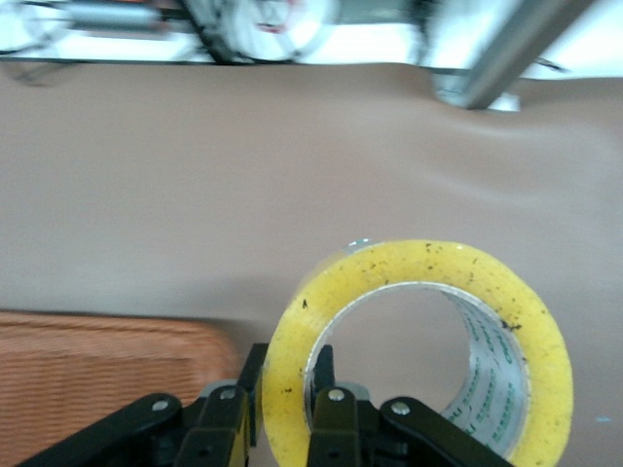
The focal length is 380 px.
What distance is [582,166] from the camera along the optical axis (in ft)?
1.300

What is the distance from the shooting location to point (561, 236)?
1.257 feet

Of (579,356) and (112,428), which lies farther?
(579,356)

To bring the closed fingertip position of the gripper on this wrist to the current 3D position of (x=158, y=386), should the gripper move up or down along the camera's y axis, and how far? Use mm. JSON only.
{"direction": "down", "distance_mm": 72}

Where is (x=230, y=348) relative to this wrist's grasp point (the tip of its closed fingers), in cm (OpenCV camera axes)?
(-5.6, 2.5, 13.0)

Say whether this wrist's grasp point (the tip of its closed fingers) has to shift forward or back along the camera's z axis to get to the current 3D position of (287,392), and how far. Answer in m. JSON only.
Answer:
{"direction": "back", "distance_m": 0.028}

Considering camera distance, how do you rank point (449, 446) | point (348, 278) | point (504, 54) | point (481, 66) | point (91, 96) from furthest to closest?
1. point (91, 96)
2. point (481, 66)
3. point (504, 54)
4. point (348, 278)
5. point (449, 446)

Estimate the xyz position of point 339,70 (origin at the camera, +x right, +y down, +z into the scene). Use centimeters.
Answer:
(2.6, -17.9, 40.3)

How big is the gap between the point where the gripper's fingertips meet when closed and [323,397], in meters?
0.050

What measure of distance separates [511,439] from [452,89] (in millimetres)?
356

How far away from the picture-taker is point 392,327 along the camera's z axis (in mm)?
362

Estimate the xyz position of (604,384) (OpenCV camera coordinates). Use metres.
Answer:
(0.281, 0.142, 0.362)

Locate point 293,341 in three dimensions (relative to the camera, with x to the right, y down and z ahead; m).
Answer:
(-0.008, 0.038, 0.138)

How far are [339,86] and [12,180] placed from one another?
34.3cm

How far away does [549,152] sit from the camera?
1.303 feet

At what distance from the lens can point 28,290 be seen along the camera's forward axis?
35.2cm

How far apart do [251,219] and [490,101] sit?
27.2 cm

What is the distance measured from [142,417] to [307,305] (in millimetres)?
62

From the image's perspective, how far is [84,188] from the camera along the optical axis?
371 millimetres

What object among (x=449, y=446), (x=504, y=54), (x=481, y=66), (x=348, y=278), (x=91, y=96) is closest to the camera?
(x=449, y=446)

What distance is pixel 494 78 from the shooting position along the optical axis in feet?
1.122

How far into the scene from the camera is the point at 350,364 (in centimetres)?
35.4

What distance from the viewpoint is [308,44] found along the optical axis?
40.5 cm

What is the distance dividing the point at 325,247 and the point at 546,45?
24.7cm

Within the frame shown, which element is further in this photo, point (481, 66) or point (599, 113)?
point (599, 113)

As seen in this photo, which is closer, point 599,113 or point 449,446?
point 449,446

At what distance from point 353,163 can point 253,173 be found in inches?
4.03
